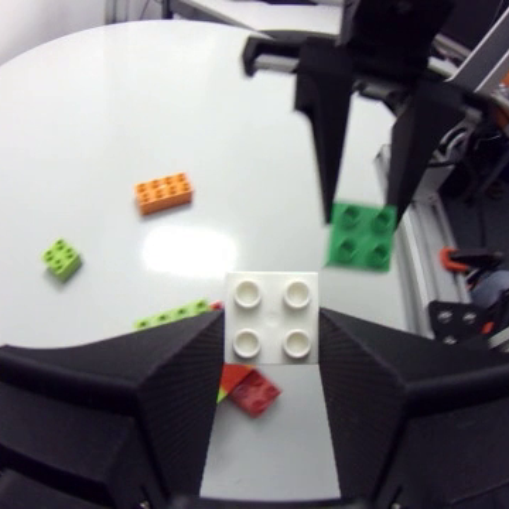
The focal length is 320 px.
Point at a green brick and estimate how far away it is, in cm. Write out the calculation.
Location: (362, 235)
Edges: (357, 269), (365, 205)
Span in the image = √((365 − 357)² + (269 − 205)²) = 64 px
Physical span ≈ 3.0 cm
Depth = focal length × physical span / span in the image = 320 × 3.0 / 64 = 15.0 cm
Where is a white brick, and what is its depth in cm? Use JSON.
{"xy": [272, 317], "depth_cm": 10.0}
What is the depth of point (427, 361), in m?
0.049
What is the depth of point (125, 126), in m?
0.425
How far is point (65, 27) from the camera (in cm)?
73.1
